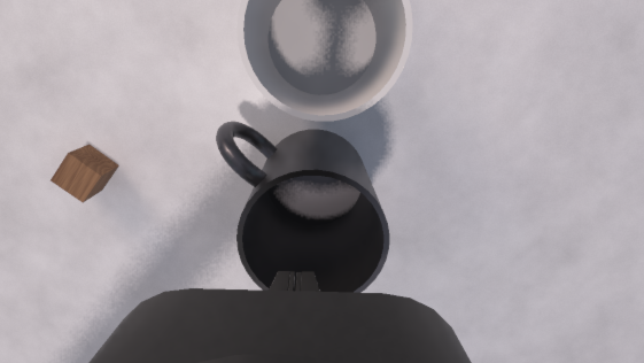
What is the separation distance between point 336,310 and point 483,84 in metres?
0.24

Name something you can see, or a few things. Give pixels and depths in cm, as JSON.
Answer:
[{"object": "cube", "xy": [84, 172], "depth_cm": 26.6}, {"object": "mug", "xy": [308, 209], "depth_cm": 30.2}]

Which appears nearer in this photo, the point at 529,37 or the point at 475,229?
the point at 529,37

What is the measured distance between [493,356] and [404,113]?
9.40 inches

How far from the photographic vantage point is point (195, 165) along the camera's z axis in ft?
0.96

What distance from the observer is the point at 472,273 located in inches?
12.85

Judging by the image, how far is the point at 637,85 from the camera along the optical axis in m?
0.28

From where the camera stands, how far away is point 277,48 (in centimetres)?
26.3

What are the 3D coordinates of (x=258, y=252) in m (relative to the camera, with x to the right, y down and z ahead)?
(-0.037, 0.042, 0.226)

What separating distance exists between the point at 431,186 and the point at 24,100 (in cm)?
31.2

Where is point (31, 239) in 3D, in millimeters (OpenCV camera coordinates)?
(-243, 48, 311)

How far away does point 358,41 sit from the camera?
0.26m

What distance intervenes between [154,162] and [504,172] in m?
0.27

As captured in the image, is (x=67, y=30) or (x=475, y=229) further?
(x=475, y=229)

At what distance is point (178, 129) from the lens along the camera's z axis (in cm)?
28.4

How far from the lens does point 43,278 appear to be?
0.32m

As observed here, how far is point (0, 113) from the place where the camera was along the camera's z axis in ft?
0.91
